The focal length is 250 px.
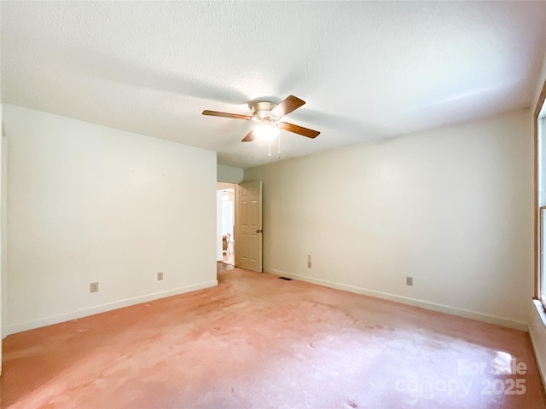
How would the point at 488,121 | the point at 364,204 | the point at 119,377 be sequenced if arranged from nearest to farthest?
the point at 119,377
the point at 488,121
the point at 364,204

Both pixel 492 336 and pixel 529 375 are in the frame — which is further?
pixel 492 336

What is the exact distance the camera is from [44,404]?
5.21ft

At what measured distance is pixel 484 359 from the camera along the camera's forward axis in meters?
2.08

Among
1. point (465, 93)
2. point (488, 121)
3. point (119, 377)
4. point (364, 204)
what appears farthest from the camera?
point (364, 204)

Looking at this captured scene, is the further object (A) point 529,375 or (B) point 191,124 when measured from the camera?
(B) point 191,124

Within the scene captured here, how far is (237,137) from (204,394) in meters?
2.93

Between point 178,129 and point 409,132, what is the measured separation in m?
3.14

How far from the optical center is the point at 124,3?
4.41 feet

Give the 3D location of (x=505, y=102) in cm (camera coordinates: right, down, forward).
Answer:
(234, -103, 247)

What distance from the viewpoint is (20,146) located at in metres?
2.63

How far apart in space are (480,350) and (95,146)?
4692 millimetres

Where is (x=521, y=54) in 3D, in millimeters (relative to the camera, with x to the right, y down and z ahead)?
(1739, -1053, 1719)

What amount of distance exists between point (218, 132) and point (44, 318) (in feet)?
9.63

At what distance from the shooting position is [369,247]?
3.80 metres

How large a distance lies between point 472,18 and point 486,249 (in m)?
2.48

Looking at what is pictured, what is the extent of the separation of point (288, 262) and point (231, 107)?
3342mm

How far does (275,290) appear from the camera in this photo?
4078 mm

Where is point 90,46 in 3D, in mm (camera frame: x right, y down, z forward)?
(-1240, -1072, 1665)

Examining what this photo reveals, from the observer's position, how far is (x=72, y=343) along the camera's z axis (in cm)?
235

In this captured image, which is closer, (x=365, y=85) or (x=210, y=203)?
(x=365, y=85)

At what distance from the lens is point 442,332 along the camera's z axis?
2555 mm

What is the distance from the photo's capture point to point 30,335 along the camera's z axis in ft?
8.23
